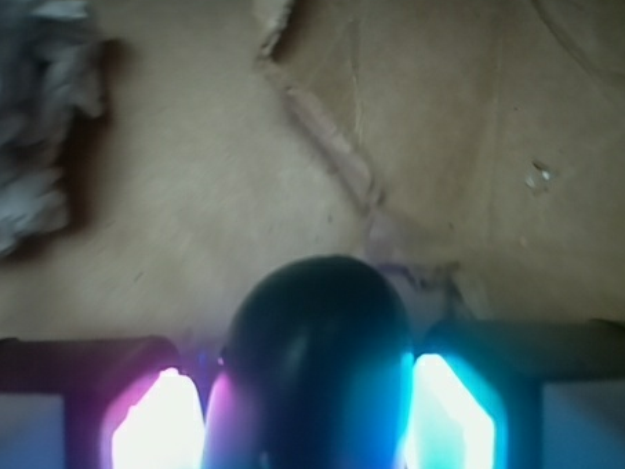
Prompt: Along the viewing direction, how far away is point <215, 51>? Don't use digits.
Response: Eight centimetres

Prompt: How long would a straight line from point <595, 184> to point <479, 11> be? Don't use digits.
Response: Four centimetres

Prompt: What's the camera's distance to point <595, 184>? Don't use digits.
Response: Eight centimetres

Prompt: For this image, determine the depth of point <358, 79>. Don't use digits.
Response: Eight centimetres

